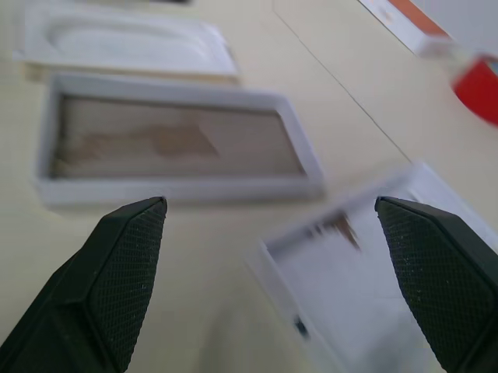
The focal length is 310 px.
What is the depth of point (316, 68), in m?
0.374
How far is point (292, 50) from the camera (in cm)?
38.4
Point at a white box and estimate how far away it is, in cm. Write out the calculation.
Pixel: (128, 92)
Opposite edges: (40, 139), (304, 133)
Apparent size = √((304 - 40)² + (139 - 133)²) = 264 px
Real size ≈ 20.5 cm
Depth = focal length · real size / apparent size = 310 · 20.5 / 264 = 24.1 cm
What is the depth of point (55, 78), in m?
0.228
